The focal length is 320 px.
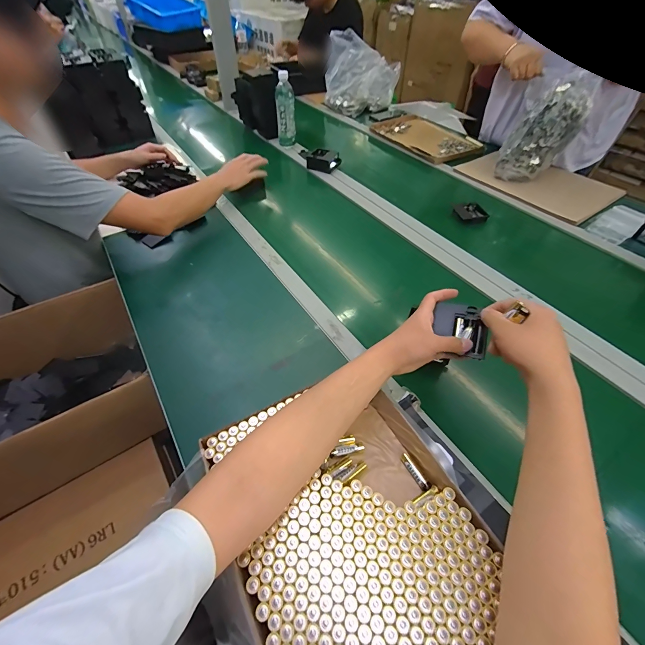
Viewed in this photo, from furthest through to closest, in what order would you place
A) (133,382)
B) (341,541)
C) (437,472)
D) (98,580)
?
(133,382)
(437,472)
(341,541)
(98,580)

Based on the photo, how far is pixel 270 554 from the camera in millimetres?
339

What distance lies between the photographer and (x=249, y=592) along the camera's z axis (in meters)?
0.320

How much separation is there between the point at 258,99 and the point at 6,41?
0.749 meters

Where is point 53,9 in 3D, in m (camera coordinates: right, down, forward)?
(-0.511, -0.593, 0.605)

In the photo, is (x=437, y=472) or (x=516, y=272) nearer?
(x=437, y=472)

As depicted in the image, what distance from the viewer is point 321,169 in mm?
1086

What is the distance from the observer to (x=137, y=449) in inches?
25.96

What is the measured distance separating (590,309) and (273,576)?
111.7 cm

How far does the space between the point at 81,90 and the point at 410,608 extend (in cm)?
151.9

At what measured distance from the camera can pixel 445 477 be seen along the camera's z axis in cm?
41.4

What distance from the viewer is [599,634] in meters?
0.235

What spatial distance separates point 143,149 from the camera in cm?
99.1

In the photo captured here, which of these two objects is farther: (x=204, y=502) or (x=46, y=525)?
(x=46, y=525)

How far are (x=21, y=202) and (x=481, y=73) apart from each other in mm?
2471

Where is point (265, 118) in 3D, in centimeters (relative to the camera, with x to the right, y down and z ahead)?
(-22.6, -81.0, 126.4)

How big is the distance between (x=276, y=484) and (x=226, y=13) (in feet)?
5.687

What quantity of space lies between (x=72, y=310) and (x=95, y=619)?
0.742 m

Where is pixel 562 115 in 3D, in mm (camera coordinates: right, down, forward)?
(650, -562, 866)

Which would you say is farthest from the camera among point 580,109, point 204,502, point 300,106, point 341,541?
point 300,106

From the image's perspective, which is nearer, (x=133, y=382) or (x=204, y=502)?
(x=204, y=502)

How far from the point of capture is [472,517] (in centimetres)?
36.2

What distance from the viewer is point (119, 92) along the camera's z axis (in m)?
1.094
